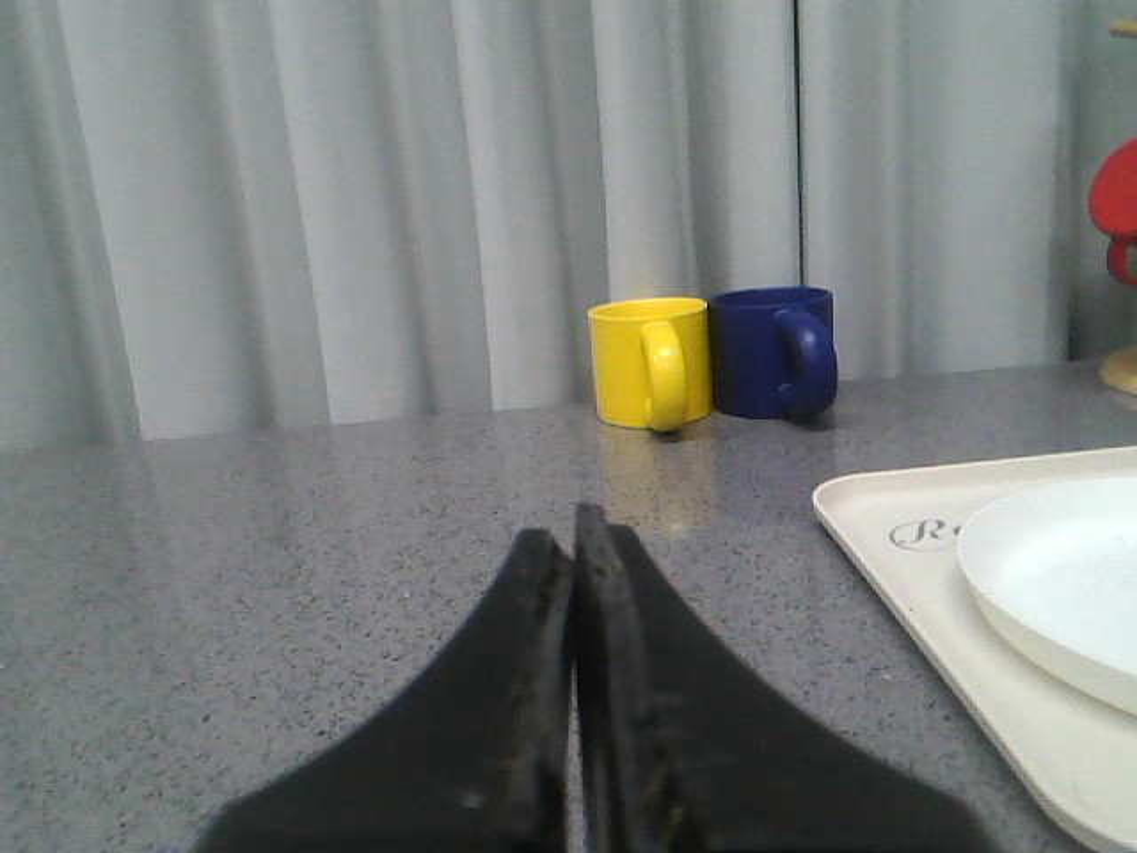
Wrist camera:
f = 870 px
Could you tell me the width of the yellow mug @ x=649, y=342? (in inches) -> about 3.3 in
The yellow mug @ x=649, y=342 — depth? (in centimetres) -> about 59.0 cm
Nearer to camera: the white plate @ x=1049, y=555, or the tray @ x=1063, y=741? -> the tray
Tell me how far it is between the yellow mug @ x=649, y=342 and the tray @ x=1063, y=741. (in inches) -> about 14.4 in
